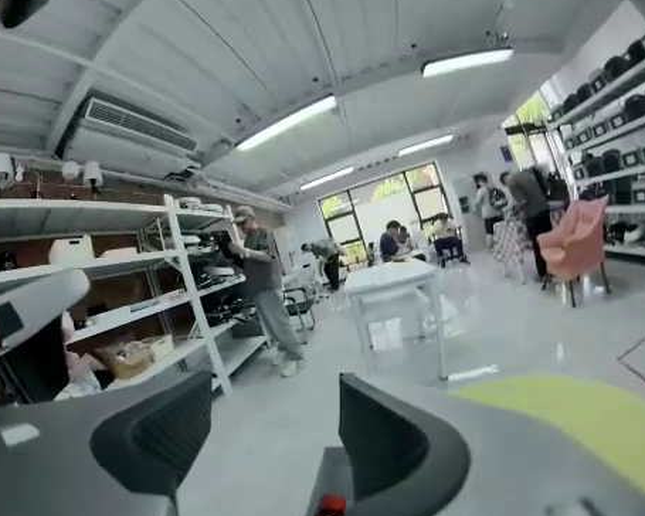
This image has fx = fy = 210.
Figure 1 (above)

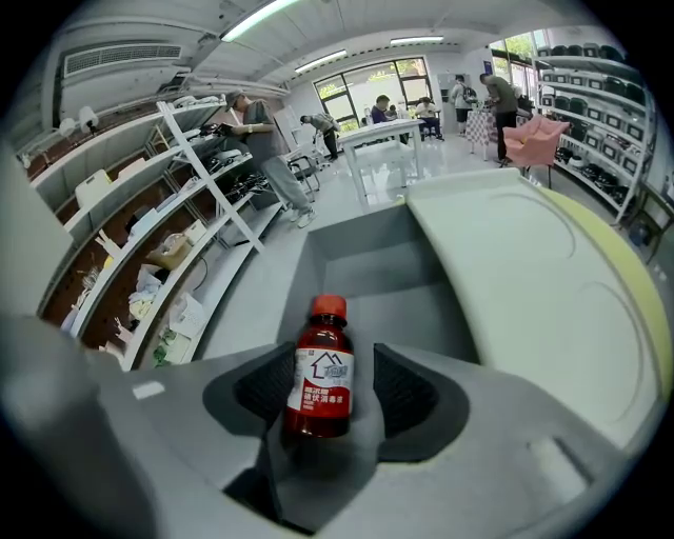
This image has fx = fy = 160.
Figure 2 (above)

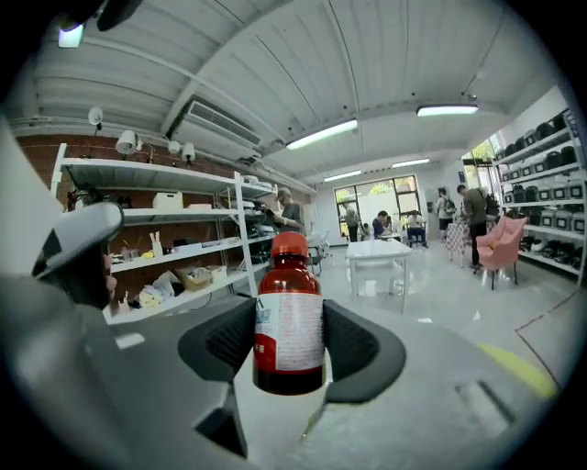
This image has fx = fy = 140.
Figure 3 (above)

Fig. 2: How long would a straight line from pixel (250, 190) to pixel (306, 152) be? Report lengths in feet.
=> 8.6 feet
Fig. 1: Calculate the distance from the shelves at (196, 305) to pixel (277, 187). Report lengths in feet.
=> 11.1 feet
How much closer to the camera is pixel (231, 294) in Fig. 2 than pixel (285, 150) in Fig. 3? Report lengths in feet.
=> 4.3 feet
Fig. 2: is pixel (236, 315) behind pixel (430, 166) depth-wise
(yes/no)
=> no
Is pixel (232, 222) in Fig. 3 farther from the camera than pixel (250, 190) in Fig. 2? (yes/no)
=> yes
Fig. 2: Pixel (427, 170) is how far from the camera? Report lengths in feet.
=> 6.3 feet
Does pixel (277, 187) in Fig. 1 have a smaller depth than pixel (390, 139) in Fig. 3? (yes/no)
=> no
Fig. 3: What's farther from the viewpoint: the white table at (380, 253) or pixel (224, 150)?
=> pixel (224, 150)
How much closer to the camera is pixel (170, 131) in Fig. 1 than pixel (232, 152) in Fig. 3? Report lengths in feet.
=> 1.7 feet
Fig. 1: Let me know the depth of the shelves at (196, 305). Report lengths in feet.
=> 5.3 feet
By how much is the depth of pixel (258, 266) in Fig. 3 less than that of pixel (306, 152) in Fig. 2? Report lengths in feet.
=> 4.9 feet
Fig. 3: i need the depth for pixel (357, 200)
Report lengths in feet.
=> 16.0 feet
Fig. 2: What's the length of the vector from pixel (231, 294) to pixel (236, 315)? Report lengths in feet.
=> 1.1 feet
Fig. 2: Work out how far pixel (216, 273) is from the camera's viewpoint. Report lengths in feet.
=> 5.2 feet
